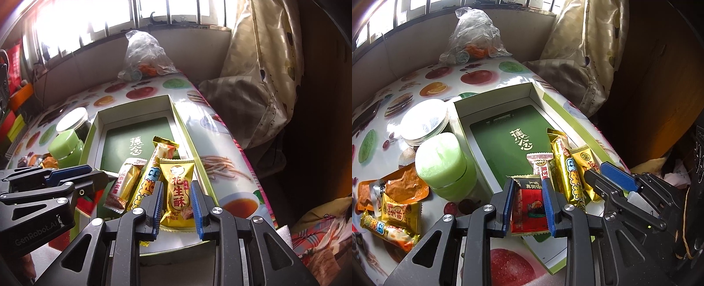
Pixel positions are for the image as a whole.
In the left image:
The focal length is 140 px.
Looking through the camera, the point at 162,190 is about 112 millimetres away.
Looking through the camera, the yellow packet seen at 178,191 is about 125 millimetres away.
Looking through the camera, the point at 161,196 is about 102 millimetres away.
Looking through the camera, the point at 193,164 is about 148 millimetres away.
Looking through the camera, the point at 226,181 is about 150 millimetres away.
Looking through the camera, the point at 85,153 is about 165 millimetres away.
